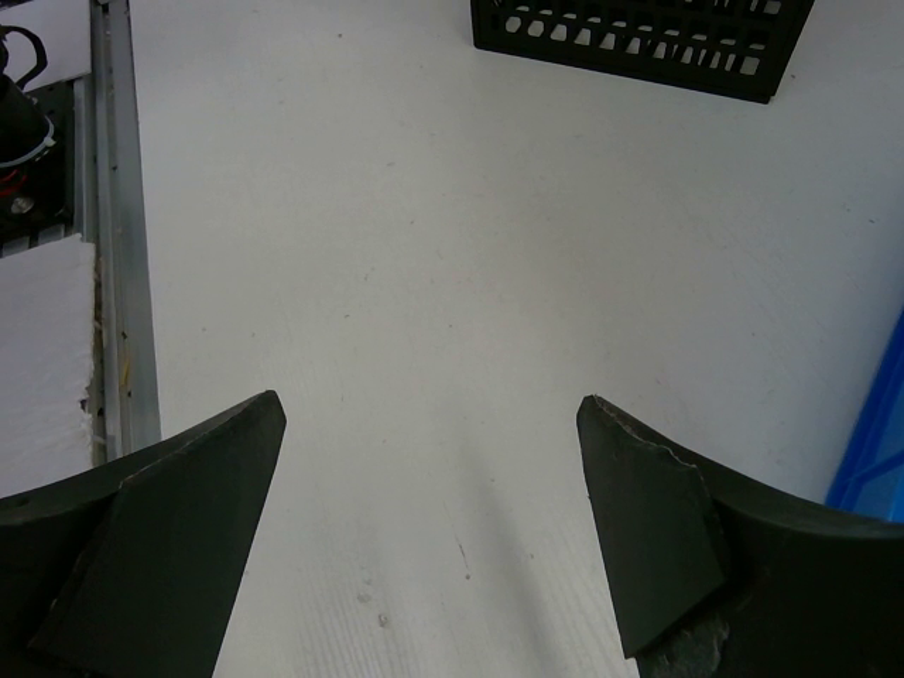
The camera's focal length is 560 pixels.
(1) how far is the blue tray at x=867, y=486 away from the gripper tips
Report lengths in m. Leave out the unit.
Solution: 0.226
